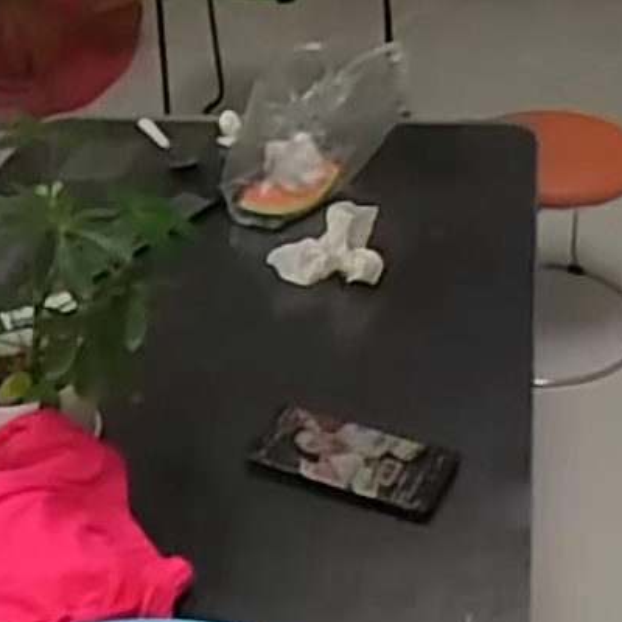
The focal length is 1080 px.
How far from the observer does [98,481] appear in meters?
0.84

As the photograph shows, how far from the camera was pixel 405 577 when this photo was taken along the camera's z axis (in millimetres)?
800

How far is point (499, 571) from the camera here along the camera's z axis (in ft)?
2.63

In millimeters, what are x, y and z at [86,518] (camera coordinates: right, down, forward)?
(-167, 154, 817)

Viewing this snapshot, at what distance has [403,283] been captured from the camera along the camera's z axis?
1.16 metres

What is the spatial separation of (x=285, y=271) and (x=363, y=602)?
44.1 cm

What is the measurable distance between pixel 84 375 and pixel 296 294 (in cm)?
33.2

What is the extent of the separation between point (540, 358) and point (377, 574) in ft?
3.35

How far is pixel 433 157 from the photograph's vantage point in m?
1.42

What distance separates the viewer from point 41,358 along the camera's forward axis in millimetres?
898

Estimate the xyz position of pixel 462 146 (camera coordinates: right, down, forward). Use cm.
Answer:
(20.7, -22.5, 145.6)

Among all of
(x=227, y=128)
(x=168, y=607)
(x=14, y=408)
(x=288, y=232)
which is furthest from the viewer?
(x=227, y=128)

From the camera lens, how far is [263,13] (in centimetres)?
282.0

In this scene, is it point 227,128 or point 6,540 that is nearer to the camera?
point 6,540

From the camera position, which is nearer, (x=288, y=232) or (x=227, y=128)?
(x=288, y=232)

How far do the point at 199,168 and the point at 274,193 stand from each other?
181mm

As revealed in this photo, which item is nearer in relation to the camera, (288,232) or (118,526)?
(118,526)

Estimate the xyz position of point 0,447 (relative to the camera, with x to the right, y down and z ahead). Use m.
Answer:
(-0.240, 0.104, 0.846)

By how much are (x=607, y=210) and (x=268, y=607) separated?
1216 millimetres

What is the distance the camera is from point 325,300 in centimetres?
112.0

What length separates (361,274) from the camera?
3.649 ft

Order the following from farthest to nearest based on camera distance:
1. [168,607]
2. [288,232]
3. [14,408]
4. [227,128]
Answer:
[227,128]
[288,232]
[14,408]
[168,607]

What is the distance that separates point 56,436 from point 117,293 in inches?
4.71
